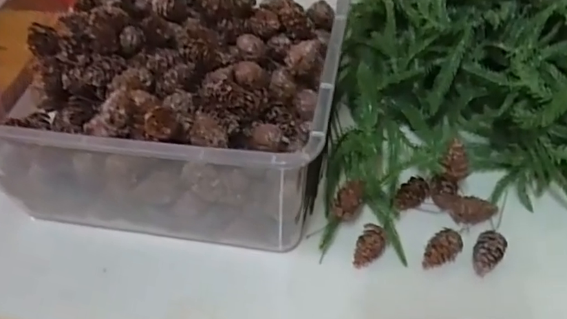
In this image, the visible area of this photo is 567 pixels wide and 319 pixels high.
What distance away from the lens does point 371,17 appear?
558mm

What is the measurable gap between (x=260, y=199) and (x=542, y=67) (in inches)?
10.13

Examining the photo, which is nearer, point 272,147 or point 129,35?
point 272,147

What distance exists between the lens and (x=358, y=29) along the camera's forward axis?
56.0cm

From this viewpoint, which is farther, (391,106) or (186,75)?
(391,106)

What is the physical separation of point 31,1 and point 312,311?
3.249 ft

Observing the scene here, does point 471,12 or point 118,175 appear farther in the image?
point 471,12

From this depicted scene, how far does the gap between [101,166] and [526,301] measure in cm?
33.4

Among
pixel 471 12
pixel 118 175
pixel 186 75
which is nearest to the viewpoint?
pixel 118 175

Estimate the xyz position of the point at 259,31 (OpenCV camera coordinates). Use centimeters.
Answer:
(-2.1, -11.4, 46.4)

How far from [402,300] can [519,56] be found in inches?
8.72

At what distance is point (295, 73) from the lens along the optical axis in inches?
16.71

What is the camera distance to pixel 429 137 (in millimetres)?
499

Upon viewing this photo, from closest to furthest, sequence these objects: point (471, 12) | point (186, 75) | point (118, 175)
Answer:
1. point (118, 175)
2. point (186, 75)
3. point (471, 12)

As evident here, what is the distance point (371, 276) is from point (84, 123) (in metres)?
0.269

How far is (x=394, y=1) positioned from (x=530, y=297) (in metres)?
0.279

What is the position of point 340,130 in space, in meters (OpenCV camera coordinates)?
(0.056, -0.029, 0.513)

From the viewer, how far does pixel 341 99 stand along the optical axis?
540 mm

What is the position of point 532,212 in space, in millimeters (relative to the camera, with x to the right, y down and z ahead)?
(208, 44, 438)

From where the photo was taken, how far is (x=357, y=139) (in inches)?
16.88

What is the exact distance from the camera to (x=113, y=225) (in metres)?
0.446

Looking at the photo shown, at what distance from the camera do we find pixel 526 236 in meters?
0.422

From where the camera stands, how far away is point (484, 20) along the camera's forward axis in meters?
0.466
